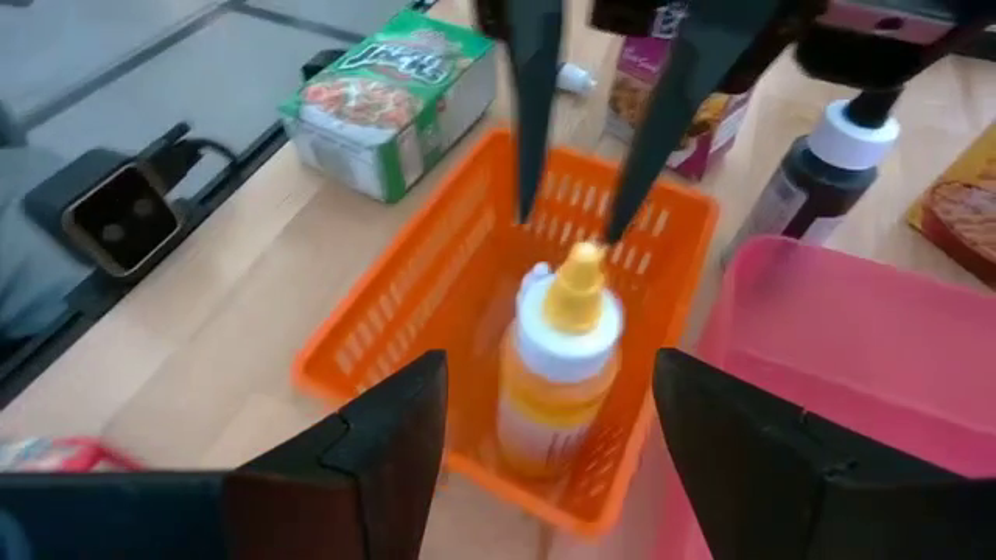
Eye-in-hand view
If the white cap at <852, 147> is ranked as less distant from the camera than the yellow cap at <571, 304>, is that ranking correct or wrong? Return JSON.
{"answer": "wrong"}
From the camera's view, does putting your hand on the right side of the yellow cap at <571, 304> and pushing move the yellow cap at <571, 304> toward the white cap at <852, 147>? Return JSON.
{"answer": "no"}
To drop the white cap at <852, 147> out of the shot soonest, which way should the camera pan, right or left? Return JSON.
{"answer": "left"}
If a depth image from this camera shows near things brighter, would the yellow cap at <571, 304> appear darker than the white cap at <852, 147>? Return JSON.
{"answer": "no"}
